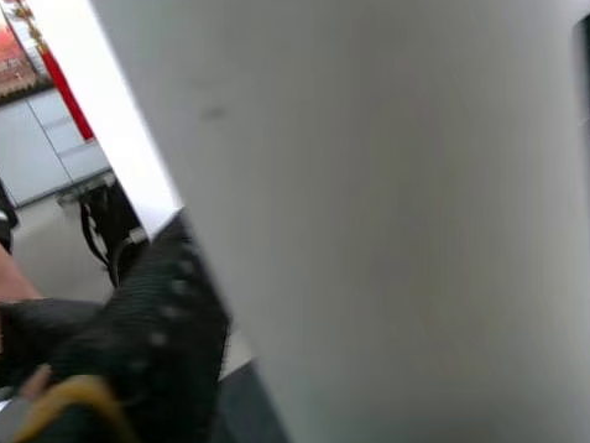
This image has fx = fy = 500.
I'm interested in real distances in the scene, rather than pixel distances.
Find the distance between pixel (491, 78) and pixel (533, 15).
0.7 centimeters
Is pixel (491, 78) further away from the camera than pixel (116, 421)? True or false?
false
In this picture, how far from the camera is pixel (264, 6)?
4.3 centimeters
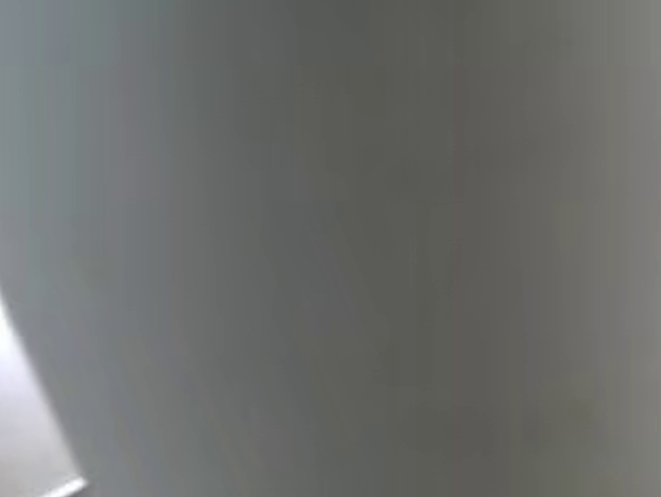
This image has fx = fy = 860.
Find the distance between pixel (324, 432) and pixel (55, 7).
2.9 centimeters
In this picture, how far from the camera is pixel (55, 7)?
4.9 centimeters
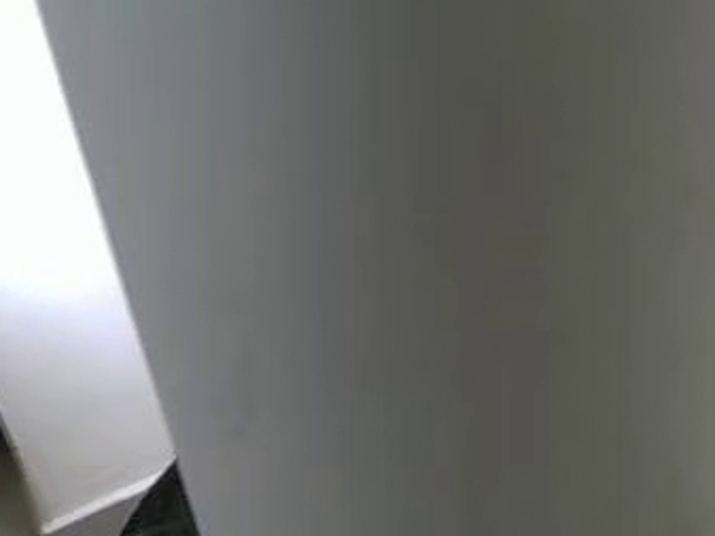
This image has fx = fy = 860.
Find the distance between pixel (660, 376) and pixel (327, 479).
2.2 centimeters
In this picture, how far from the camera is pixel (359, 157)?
4.9 centimeters
